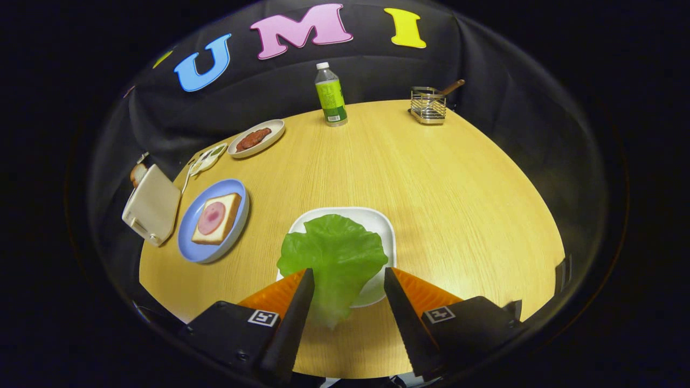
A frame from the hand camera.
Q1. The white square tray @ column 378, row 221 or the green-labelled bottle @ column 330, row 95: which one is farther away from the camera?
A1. green-labelled bottle

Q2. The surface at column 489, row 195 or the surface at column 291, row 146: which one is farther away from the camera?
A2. surface at column 291, row 146

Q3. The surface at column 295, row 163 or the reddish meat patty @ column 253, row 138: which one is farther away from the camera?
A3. reddish meat patty @ column 253, row 138

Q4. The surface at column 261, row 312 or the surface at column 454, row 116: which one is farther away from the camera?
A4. surface at column 454, row 116

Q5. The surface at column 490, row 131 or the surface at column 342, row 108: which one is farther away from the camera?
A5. surface at column 490, row 131

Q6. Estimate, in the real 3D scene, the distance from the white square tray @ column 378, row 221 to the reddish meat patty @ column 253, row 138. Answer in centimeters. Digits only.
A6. 48.9

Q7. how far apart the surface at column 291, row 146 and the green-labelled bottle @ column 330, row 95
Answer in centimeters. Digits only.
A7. 18.4

